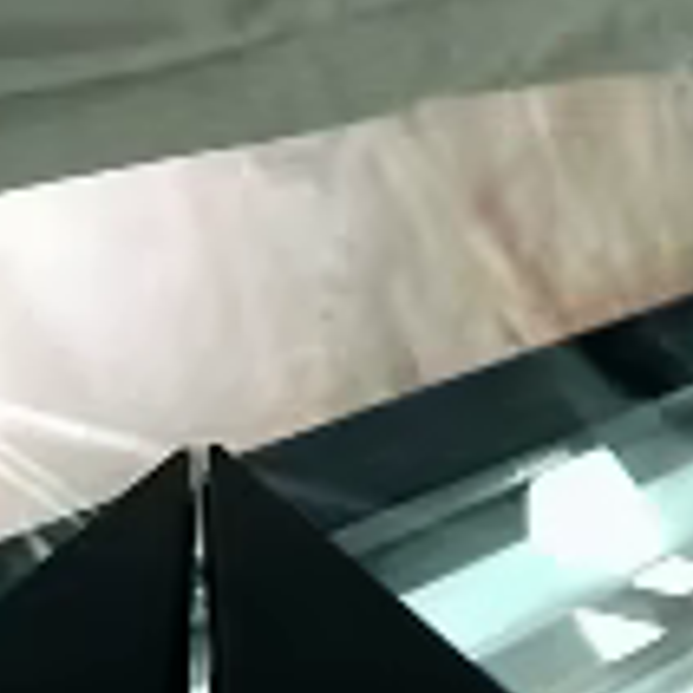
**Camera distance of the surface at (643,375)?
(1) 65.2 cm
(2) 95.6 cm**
(1)

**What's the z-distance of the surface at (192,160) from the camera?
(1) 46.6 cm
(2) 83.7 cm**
(1)

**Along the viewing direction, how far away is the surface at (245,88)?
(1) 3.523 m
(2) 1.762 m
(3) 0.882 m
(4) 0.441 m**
(4)

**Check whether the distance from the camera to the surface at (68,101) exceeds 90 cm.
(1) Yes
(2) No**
(2)

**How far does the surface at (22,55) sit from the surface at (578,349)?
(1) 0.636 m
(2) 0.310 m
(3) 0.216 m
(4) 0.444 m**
(2)

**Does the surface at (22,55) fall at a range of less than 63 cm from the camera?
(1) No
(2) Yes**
(2)

